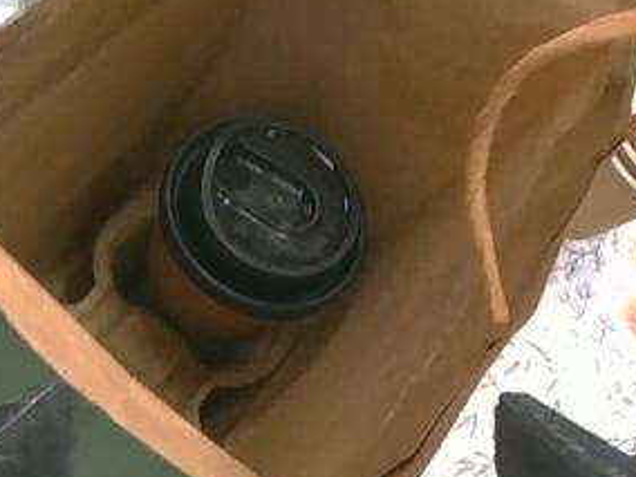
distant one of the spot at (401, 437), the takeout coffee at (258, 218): the takeout coffee at (258, 218)
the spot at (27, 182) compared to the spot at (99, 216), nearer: the spot at (27, 182)
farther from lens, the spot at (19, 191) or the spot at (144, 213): the spot at (144, 213)
